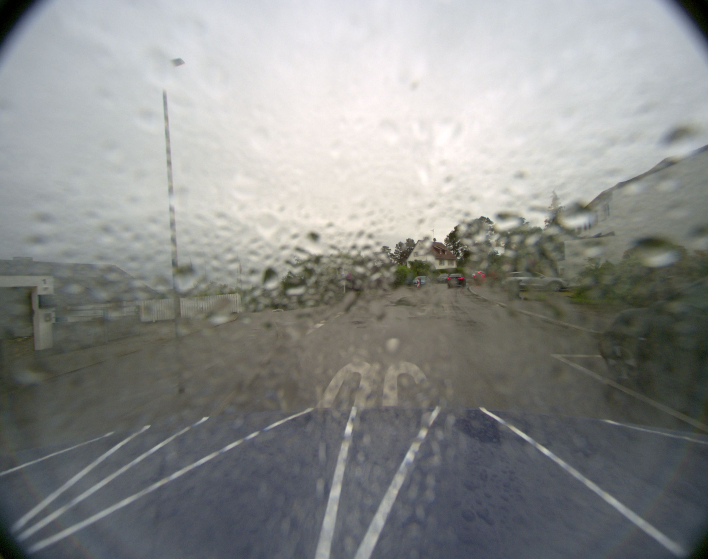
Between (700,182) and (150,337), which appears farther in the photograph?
(700,182)

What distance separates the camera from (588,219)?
2513 cm

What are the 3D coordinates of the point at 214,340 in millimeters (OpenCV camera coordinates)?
(-4185, 1730, 7404)

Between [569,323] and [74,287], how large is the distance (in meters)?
23.6

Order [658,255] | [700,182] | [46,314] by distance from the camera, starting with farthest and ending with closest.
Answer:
[700,182], [658,255], [46,314]

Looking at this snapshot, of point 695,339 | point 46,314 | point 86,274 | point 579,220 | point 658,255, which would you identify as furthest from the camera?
point 579,220

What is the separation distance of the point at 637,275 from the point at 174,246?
1585 cm

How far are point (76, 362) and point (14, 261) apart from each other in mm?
15470

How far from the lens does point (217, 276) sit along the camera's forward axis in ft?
43.0

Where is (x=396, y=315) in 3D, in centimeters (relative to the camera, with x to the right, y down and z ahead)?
(184, 146, 1111)

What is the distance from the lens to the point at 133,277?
18.6 metres

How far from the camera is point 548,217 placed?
1081 inches

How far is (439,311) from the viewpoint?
11519 millimetres

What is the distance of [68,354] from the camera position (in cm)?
766

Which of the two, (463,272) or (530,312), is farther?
(463,272)

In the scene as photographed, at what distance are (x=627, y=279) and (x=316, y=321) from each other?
12.2 metres

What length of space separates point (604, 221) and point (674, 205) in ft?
12.3

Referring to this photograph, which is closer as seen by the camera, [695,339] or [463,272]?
[695,339]

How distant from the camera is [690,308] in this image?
262cm

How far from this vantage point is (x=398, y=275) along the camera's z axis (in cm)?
3168

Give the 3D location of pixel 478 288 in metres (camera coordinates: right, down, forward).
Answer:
(12.53, 0.69, 25.32)

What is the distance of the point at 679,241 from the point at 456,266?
165 feet

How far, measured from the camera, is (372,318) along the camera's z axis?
10.7 m
